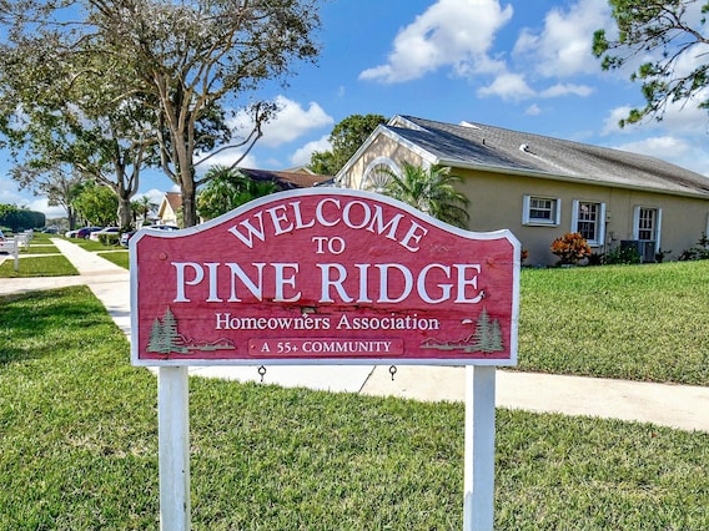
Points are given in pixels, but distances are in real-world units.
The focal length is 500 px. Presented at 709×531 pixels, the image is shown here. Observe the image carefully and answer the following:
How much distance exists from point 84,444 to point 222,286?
212cm

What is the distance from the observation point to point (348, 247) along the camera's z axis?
1.99 metres

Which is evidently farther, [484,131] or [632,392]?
[484,131]

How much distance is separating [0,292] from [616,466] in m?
11.7

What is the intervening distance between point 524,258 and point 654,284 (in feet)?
16.8

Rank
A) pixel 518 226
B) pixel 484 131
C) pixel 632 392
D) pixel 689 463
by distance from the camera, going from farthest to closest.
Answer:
pixel 484 131
pixel 518 226
pixel 632 392
pixel 689 463

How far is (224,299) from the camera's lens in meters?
1.95

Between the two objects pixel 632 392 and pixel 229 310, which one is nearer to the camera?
pixel 229 310

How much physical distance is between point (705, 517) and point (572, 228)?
13811 millimetres

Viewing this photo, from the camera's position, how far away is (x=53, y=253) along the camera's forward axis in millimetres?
23532

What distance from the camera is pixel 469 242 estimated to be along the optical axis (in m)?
2.01

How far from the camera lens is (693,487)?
9.15 ft

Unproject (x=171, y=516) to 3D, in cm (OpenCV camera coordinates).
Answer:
(-75, 103, 203)

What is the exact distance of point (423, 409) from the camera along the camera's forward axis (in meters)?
3.89

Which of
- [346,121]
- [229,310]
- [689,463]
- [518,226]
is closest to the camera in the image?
[229,310]

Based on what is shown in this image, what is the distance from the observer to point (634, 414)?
3.86 meters

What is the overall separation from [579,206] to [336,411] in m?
14.1

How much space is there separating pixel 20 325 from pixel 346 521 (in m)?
6.25

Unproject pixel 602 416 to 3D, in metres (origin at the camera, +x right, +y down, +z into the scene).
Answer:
(1.89, 1.16, 3.80)

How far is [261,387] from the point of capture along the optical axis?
4404mm

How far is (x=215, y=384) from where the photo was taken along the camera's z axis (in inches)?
175

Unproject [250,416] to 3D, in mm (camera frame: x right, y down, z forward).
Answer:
(-785, 1142, 3736)

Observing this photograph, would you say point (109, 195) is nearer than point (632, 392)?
No
